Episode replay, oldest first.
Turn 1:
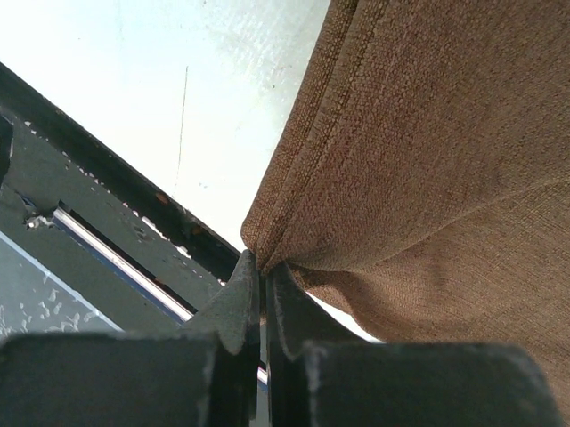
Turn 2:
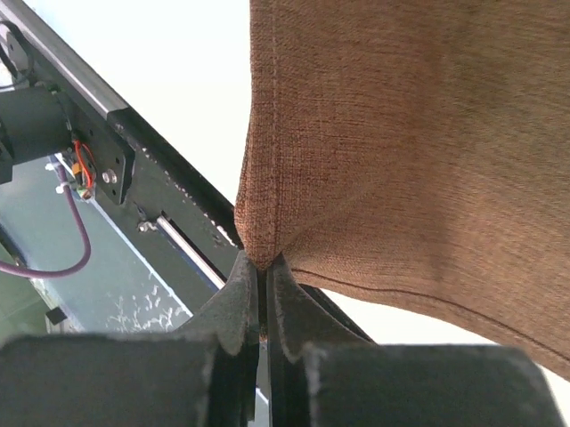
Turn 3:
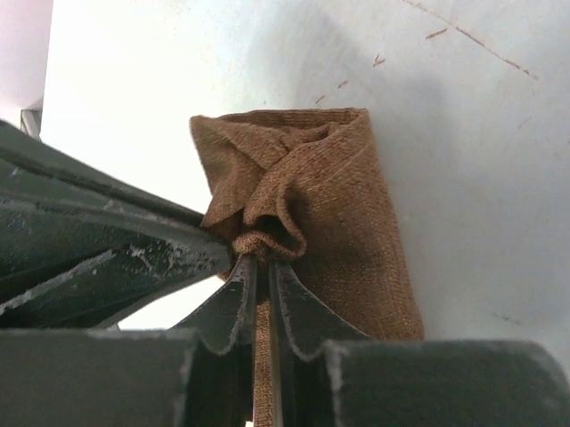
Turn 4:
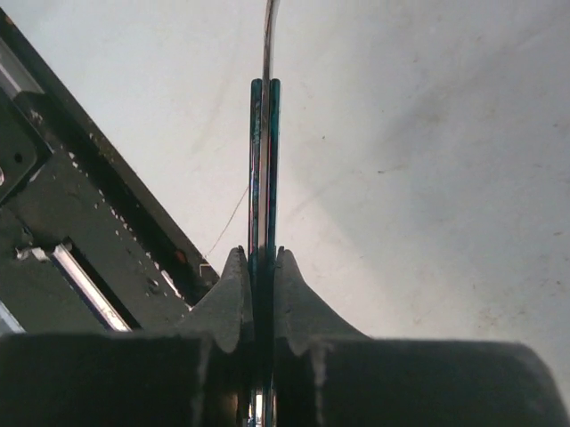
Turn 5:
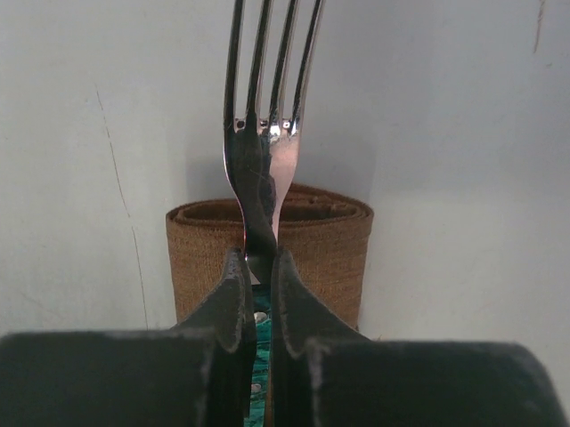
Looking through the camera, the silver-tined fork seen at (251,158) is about 125 millimeters away.
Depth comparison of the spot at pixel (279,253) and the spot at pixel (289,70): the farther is the spot at pixel (289,70).
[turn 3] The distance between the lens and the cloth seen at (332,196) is 114 millimeters.
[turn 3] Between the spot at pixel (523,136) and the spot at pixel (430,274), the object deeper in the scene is the spot at pixel (430,274).
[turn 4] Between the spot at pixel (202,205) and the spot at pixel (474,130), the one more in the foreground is the spot at pixel (474,130).
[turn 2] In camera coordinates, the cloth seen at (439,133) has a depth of 161 millimeters.
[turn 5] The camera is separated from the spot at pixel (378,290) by 203 millimeters.
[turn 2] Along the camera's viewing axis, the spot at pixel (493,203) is 161 millimeters out.
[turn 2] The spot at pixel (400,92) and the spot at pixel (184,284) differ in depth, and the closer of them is the spot at pixel (400,92).
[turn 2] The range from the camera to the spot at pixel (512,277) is 168 millimeters.
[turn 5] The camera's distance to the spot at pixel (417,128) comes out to 186 millimeters.
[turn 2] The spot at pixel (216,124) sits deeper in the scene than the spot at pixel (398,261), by 62 millimeters.
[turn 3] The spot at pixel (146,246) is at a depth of 115 millimeters.
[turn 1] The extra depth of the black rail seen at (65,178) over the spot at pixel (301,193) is 107 millimeters.
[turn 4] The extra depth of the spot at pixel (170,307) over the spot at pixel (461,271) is 34 millimeters.
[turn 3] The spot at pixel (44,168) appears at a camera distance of 101 millimeters.
